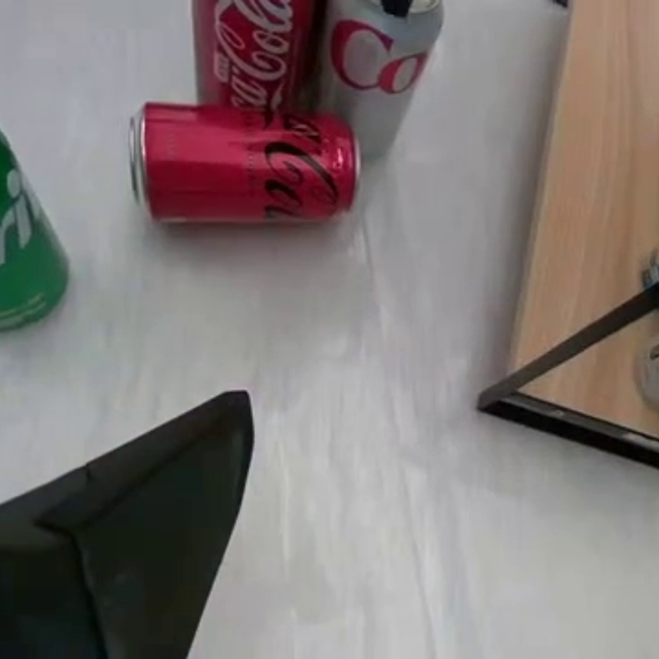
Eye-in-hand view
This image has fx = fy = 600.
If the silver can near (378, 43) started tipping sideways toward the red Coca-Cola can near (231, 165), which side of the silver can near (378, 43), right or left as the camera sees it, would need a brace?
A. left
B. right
A

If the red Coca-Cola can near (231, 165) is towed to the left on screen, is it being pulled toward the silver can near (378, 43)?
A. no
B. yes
A

